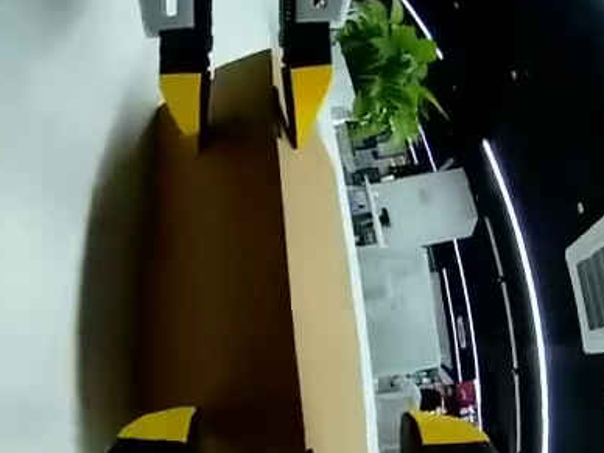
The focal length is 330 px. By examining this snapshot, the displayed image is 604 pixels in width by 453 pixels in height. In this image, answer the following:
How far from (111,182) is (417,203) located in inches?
231.83

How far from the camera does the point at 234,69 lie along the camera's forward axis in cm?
20.3

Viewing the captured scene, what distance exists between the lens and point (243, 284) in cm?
13.1

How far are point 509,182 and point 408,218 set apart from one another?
2.08 m

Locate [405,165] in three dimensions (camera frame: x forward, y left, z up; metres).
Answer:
(5.824, -1.908, 1.154)

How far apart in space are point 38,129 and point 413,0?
20.172 feet

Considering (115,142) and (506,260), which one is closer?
(115,142)

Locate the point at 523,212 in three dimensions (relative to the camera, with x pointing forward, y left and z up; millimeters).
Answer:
(3629, -2920, 278)

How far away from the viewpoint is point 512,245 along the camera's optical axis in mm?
4136

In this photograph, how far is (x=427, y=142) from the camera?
5.69 meters

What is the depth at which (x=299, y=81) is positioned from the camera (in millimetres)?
161

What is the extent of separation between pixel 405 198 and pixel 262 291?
5878mm

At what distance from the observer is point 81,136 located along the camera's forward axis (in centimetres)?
14.5

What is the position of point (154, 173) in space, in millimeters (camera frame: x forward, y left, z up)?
(198, 95, 37)

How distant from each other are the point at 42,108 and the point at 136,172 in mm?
76

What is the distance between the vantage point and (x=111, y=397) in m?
0.12

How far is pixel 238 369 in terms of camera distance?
0.11 m

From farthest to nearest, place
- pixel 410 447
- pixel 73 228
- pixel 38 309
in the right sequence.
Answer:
pixel 73 228
pixel 38 309
pixel 410 447

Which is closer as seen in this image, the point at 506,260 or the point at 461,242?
the point at 506,260

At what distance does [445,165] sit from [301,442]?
620.0 cm

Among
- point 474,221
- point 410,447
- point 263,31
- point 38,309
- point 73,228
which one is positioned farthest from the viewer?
point 474,221

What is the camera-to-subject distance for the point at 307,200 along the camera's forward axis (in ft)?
0.60

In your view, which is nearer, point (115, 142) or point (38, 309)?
point (38, 309)
